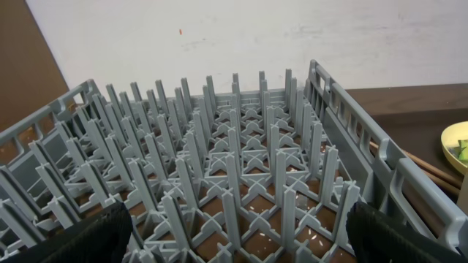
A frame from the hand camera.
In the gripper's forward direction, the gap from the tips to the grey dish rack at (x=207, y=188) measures 196mm.
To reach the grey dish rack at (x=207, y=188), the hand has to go left.
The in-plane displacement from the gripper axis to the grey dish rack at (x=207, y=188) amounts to 40mm to the left and 148mm down.
